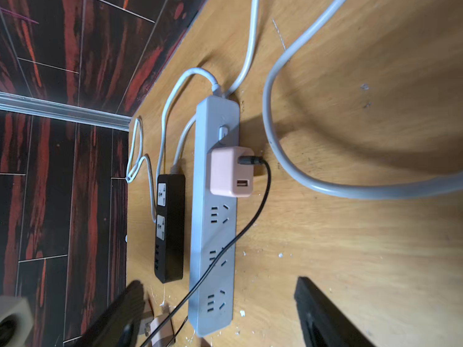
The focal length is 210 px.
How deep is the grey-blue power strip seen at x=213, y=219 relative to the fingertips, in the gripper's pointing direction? 10.1 cm
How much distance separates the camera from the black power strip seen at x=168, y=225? 31.8 cm
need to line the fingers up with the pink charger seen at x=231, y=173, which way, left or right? right
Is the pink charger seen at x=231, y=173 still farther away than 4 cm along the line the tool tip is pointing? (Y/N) Y
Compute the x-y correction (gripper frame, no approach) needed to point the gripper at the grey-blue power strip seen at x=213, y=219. 0.3 cm to the left; 4.3 cm down
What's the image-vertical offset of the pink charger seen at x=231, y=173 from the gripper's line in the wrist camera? 0.9 cm up
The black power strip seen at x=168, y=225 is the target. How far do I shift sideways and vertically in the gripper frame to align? 7.2 cm to the left; 12.3 cm down
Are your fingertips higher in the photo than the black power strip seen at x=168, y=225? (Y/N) N
